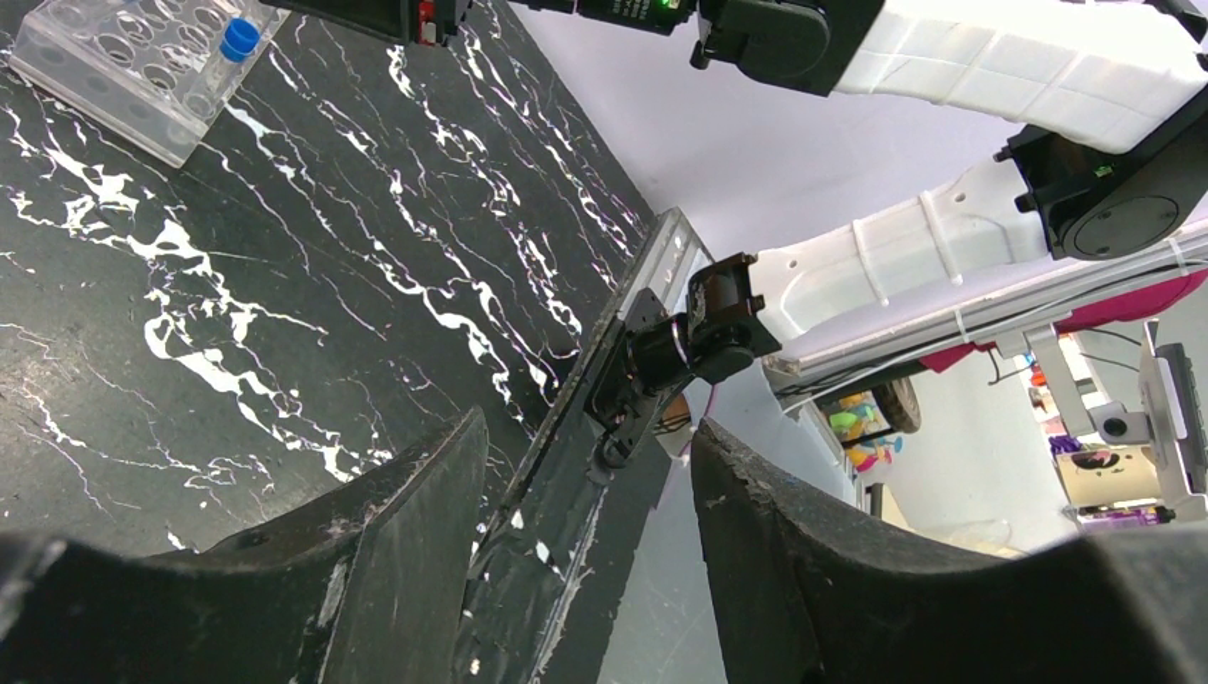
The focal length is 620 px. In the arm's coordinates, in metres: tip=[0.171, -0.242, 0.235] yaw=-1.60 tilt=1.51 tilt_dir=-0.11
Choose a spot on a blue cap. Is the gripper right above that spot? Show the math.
Blue cap: pixel (241, 36)
Going straight down, the gripper lands at: (203, 570)
Error right in the image ≈ -0.090 m (as if seen from straight overhead; perspective puts the point's pixel right of the landing spot)
Error up in the image ≈ 0.205 m
Image right, in the arm's axes = (cos(yaw), sin(yaw)) = (cos(-1.60), sin(-1.60)) = (-0.029, -1.000)
Image up, in the arm's axes = (-sin(yaw), cos(yaw)) = (1.000, -0.029)
Move = error right × image right + error up × image up = -0.090 × (-0.029, -1.000) + 0.205 × (1.000, -0.029) = (0.208, 0.084) m
New position = tip + move = (0.171, -0.242) + (0.208, 0.084) = (0.379, -0.158) m
Length of the move = √(0.208² + 0.084²) = 0.224 m
Lined up (within 0.02 m)? 0.224 ≥ 0.02, so no
